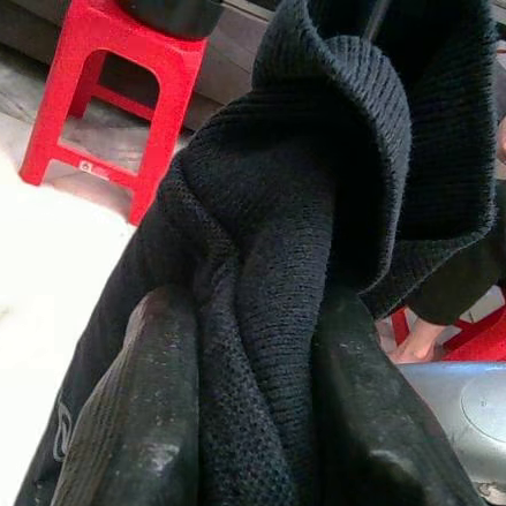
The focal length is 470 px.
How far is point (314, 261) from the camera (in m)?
0.071
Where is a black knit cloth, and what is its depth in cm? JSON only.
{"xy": [377, 190], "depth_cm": 7.4}
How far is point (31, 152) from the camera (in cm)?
107.1
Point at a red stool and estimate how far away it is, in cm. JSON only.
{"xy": [98, 28], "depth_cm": 92.1}
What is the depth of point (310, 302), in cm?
6.9
